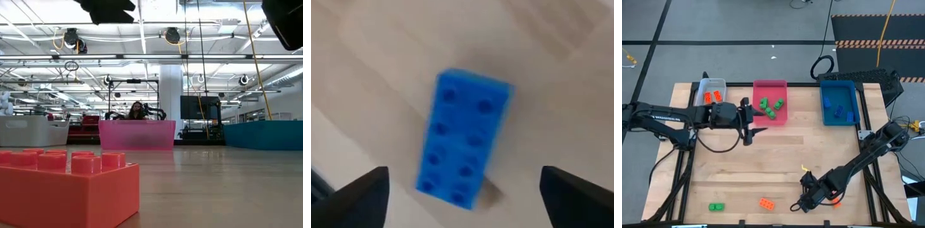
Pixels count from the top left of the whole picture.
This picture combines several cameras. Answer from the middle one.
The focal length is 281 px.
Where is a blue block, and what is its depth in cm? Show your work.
Pixel: (461, 138)
Edge pixels: (437, 197), (478, 75)
Size in the image = √((478 − 437)² + (197 − 75)²) = 129 px
Physical size ≈ 6.3 cm
Distance = focal length × physical size / size in the image = 281 × 6.3 / 129 = 13.7 cm
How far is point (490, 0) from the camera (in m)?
0.121
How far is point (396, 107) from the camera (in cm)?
15.7
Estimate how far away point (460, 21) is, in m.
0.129
